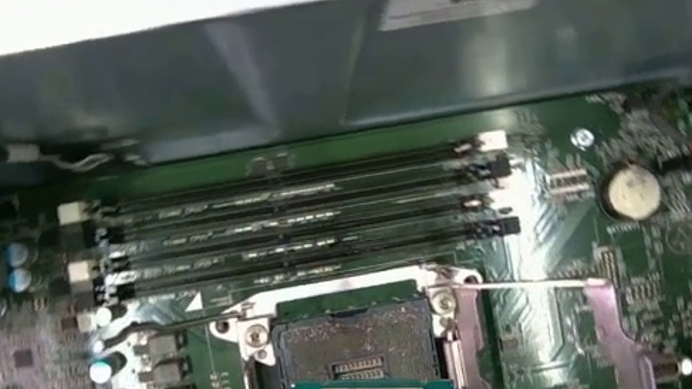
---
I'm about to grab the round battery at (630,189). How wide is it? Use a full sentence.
The true width of the round battery at (630,189) is 2.3 centimeters.
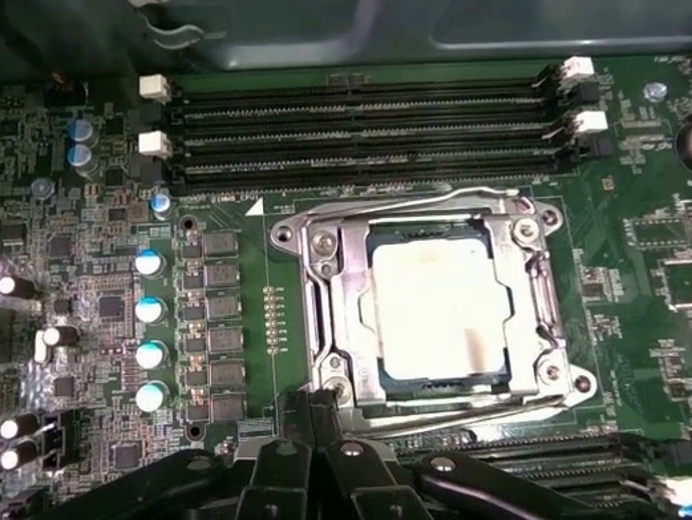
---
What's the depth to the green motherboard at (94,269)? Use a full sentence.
The z-distance from the camera to the green motherboard at (94,269) is 17.7 centimeters.
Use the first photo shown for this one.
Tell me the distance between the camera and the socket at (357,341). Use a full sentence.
Seen from the camera, the socket at (357,341) lies at a depth of 21.0 centimeters.
